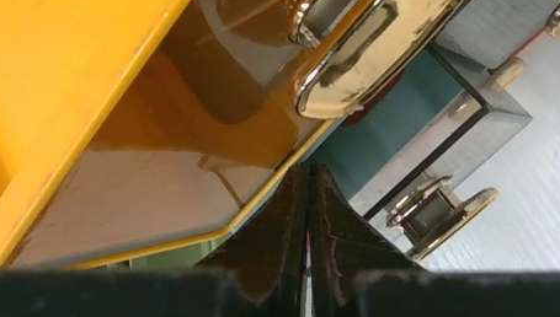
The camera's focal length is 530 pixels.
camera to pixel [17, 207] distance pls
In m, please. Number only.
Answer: 0.095
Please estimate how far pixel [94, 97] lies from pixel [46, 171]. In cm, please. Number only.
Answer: 1.7
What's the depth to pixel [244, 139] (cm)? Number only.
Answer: 11.9
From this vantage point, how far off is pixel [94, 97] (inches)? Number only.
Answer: 3.2
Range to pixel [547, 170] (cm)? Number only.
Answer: 25.0
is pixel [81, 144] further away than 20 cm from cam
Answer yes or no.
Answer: No
